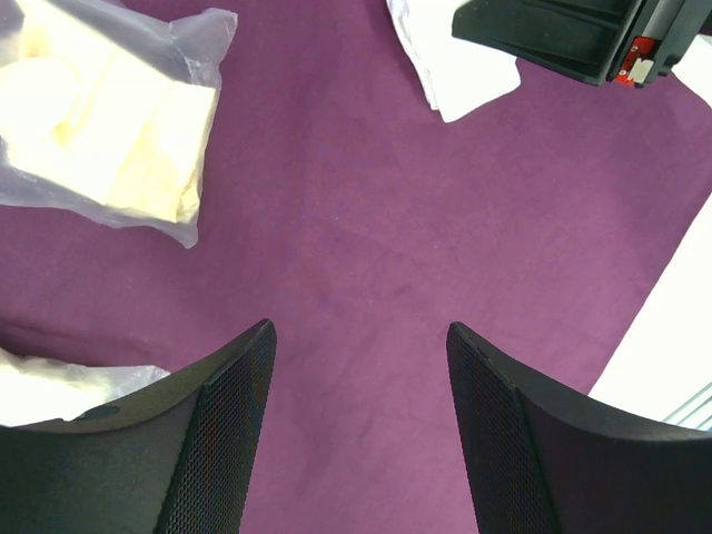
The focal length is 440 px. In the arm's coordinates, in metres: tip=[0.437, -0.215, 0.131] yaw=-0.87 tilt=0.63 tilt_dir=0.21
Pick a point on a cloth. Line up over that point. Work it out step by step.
Cloth: at (463, 75)
Spot straight below the gripper: (298, 247)
Gap right in the image ≈ 0.090 m
Gap up in the image ≈ 0.094 m
Image right, in the arm's axes = (cos(yaw), sin(yaw)) = (cos(-0.87), sin(-0.87)) = (0.645, -0.764)
Image up, in the arm's axes = (-sin(yaw), cos(yaw)) = (0.764, 0.645)
Move = gap right · image right + gap up · image up = 0.090 · (0.645, -0.764) + 0.094 · (0.764, 0.645) = (0.130, -0.008) m
Target = tip + move = (0.437, -0.215) + (0.130, -0.008) = (0.567, -0.223) m
Length of the move = √(0.130² + (-0.008)²) = 0.130 m
Lined up already (within 0.02 m)? 0.130 ≥ 0.02, so no
